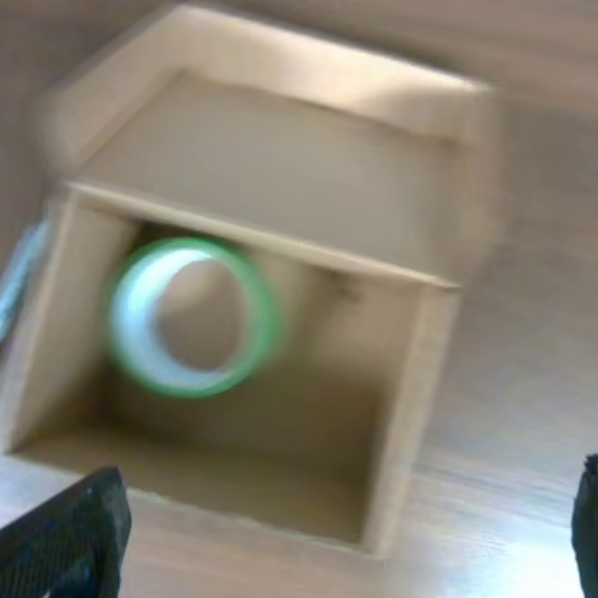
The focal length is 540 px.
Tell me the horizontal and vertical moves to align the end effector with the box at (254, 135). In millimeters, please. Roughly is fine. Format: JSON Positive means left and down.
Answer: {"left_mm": 58, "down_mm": -27}
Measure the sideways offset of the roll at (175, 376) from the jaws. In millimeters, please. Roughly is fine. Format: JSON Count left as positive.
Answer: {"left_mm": 112}
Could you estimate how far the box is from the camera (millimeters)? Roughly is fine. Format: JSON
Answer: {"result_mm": 312}
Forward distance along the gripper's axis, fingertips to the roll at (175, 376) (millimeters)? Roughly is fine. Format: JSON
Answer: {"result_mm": 212}
